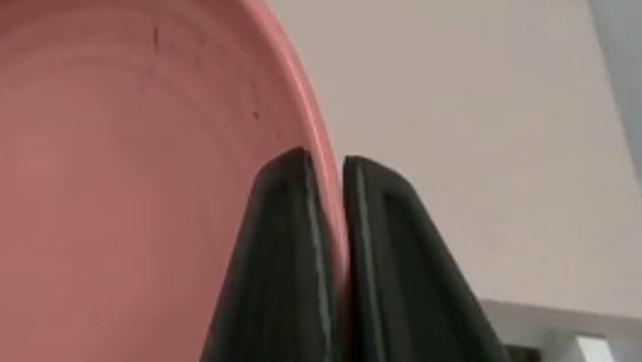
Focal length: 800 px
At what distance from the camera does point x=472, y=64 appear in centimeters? 75.4 cm.
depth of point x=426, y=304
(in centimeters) 9.4 cm.
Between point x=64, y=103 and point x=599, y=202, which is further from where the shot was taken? Point x=599, y=202.
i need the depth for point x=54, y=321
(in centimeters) 16.2 cm.
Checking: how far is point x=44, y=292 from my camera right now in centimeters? 16.4 cm.
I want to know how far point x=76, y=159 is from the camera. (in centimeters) 16.4 cm.
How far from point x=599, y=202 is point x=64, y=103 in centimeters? 50.6 cm.
